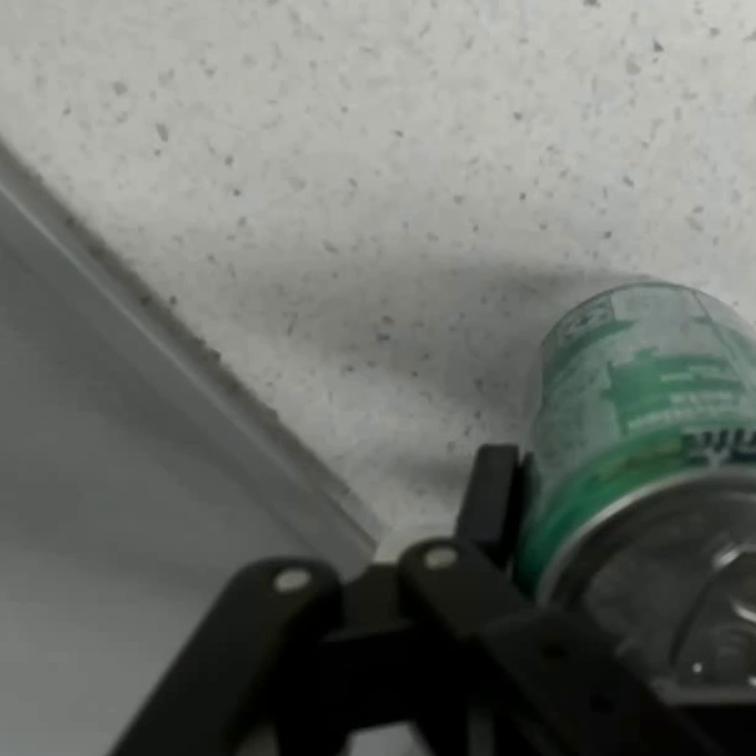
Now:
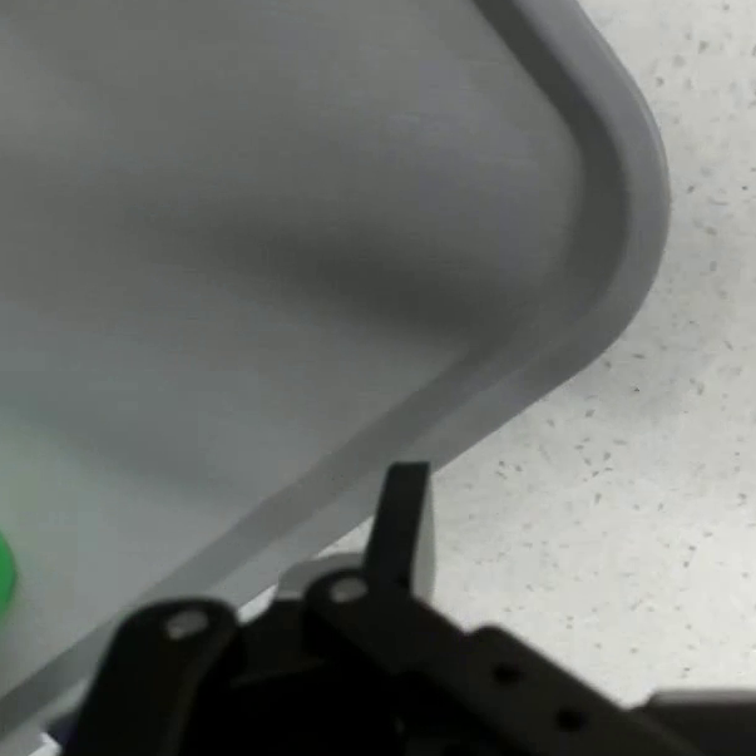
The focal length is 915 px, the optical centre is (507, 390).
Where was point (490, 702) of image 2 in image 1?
on the gripper
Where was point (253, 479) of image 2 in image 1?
out of view
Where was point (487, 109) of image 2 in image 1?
hidden
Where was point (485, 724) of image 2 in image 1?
on the gripper
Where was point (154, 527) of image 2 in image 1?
out of view
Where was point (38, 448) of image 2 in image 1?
out of view
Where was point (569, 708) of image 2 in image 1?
on the gripper
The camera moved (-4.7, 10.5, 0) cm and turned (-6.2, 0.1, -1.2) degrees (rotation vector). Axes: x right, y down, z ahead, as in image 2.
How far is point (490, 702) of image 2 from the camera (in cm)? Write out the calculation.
In image 1: it moves with the camera, so can't triangulate
Estimated depth ≈ 8.6 cm
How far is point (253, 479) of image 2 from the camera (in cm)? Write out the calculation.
In image 1: out of view, so can't triangulate
Estimated depth ≈ 29.8 cm
